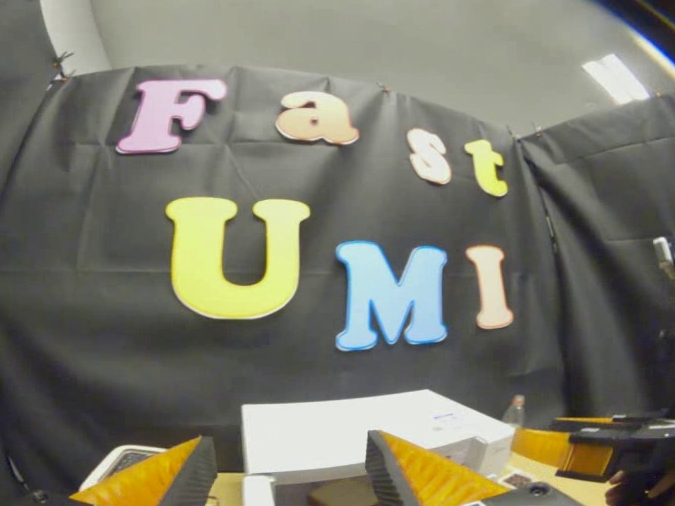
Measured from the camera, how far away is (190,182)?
0.736 meters

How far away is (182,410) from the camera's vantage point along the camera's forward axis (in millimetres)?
566

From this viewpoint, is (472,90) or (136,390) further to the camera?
(472,90)

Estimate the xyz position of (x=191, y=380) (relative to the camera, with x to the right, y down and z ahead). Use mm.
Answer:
(-317, 315, 597)

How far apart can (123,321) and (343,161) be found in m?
0.759

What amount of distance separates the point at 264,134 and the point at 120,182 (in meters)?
0.422

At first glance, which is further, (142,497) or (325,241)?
(325,241)

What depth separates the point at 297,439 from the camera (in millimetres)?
387

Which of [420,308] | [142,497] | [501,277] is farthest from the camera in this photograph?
[501,277]

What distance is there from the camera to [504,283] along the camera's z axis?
1057mm

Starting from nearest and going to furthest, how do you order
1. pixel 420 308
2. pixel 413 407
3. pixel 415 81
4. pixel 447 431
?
pixel 447 431 < pixel 413 407 < pixel 420 308 < pixel 415 81

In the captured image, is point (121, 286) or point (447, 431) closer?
point (447, 431)

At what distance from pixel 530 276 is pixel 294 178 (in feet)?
3.196

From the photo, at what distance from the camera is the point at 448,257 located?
97.6 cm

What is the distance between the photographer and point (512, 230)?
45.17 inches

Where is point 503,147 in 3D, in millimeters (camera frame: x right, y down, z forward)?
(775, -569, 1262)

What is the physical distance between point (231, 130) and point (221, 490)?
104.4cm

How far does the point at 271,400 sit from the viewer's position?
0.664 metres

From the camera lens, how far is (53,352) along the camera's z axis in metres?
0.465

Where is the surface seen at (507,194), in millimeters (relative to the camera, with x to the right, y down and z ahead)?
(714, -296, 1189)

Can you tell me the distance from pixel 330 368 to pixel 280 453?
0.420m

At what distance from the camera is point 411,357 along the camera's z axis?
33.39 inches

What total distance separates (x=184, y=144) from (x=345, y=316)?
26.83 inches
